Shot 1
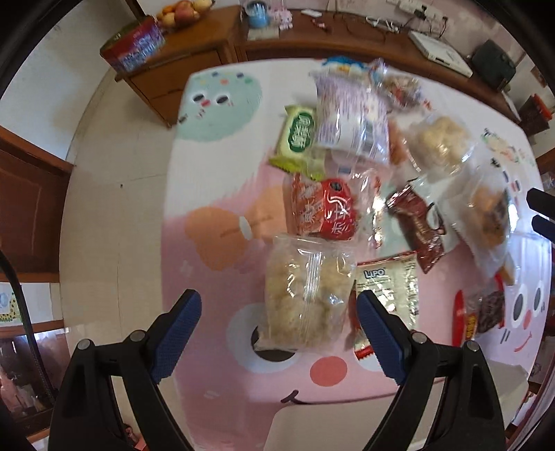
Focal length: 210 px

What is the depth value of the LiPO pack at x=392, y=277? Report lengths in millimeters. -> 149 mm
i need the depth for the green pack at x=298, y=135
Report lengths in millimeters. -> 166 mm
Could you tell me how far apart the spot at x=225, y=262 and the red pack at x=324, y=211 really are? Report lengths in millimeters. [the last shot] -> 90 mm
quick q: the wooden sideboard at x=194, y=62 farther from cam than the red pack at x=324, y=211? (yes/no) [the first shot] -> yes
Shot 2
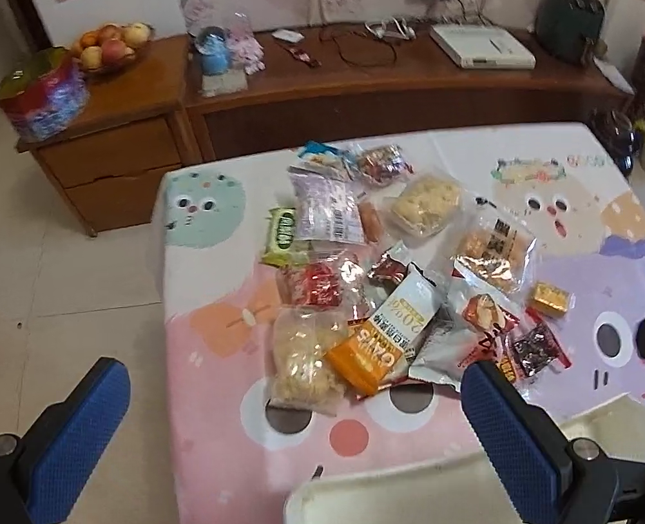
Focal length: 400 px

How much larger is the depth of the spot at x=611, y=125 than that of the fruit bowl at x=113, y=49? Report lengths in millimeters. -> 239 mm
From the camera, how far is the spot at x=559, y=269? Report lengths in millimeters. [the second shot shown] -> 400 mm
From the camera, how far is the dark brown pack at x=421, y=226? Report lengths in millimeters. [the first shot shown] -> 149 mm
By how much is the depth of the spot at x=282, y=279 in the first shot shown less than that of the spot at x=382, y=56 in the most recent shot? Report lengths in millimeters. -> 984 mm
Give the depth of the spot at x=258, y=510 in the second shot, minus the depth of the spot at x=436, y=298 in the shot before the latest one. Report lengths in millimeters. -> 131 mm
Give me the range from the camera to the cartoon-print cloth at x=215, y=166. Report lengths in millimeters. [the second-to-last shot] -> 186 mm
